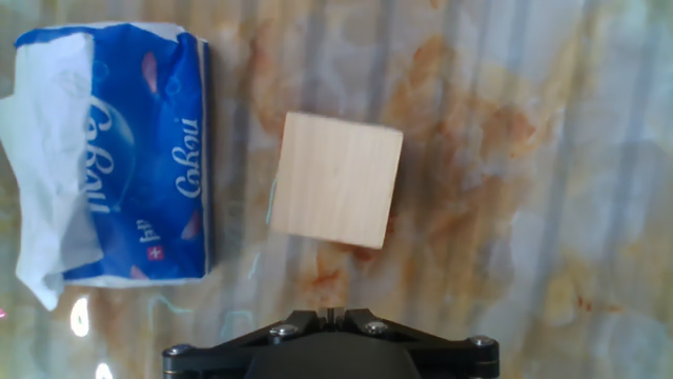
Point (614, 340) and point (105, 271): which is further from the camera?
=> Point (614, 340)
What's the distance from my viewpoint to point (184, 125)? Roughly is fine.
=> 0.26 m
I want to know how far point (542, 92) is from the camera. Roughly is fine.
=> 0.29 m
